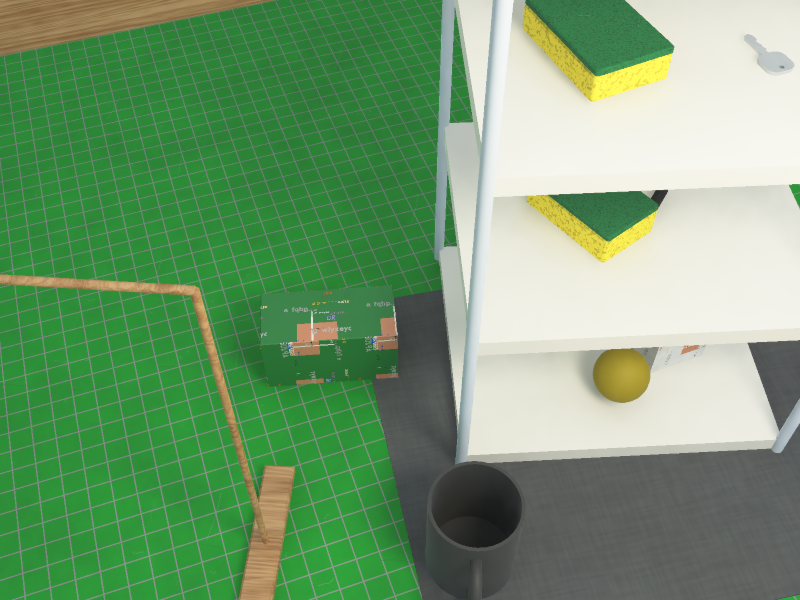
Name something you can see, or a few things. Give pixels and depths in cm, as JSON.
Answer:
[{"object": "sponge", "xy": [599, 44], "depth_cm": 65.9}, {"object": "box", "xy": [329, 335], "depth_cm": 92.6}]

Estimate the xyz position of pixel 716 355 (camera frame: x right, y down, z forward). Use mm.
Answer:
(336, 59, 978)

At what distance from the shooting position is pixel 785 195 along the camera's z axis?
0.865m

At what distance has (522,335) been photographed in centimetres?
76.5

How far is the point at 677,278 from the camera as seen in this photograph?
802 millimetres

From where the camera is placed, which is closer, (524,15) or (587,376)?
(524,15)

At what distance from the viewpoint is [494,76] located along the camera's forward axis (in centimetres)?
54.3

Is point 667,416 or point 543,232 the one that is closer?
point 543,232

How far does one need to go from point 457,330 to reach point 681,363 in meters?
0.239

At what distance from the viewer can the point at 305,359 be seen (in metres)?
0.944

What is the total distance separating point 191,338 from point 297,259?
0.523 feet

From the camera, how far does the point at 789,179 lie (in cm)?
63.1

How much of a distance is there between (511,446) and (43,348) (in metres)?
0.521

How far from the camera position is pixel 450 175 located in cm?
88.6

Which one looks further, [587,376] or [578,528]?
[587,376]

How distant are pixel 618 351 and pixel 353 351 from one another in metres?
0.266

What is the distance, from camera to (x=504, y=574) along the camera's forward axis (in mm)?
813

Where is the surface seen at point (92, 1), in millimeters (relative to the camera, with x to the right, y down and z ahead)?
(-990, -961, 2966)
